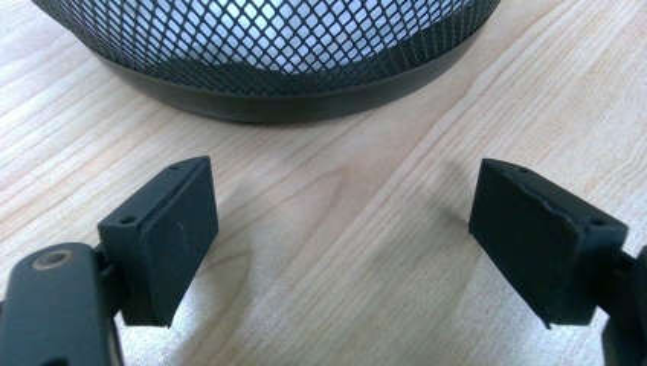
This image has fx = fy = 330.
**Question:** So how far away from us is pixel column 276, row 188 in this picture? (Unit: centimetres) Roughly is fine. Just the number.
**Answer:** 14

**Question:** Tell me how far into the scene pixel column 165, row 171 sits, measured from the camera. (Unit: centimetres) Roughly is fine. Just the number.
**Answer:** 9

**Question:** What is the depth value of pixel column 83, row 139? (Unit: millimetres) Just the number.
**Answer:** 157

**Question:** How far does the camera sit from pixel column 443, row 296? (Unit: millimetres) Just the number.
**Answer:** 126

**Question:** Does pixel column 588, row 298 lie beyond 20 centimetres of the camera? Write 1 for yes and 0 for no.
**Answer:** 0

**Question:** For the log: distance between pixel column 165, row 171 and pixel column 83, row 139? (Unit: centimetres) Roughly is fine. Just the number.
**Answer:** 10

